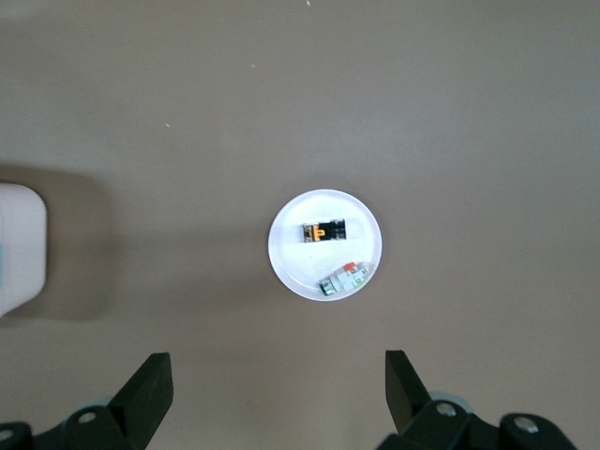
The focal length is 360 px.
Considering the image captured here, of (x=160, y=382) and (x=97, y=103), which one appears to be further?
(x=97, y=103)

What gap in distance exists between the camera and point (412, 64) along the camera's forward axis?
0.571m

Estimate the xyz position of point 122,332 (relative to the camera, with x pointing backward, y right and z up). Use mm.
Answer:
(-629, -314, -185)

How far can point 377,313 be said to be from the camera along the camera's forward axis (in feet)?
2.047

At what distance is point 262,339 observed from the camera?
24.81 inches

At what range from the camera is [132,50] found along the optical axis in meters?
0.570

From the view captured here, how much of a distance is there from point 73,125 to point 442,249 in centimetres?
64.2

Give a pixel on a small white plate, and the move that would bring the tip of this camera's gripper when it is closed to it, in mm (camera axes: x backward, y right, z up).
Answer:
(292, 264), offset (-446, -5, -5)

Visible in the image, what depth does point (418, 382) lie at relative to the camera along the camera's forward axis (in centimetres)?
12.2

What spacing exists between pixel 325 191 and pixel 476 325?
35.1cm

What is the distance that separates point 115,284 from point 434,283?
1.789ft

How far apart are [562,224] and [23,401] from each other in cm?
99.0

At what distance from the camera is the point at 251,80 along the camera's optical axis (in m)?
0.576

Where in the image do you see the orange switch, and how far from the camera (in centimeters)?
(324, 231), 57.1 centimeters

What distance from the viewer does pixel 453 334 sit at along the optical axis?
627 millimetres

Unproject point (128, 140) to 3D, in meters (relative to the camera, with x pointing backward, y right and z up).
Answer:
(-0.588, -0.283, 0.141)

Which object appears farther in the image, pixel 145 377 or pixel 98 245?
pixel 98 245

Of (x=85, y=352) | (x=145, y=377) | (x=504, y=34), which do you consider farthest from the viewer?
(x=85, y=352)

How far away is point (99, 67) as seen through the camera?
0.574 metres
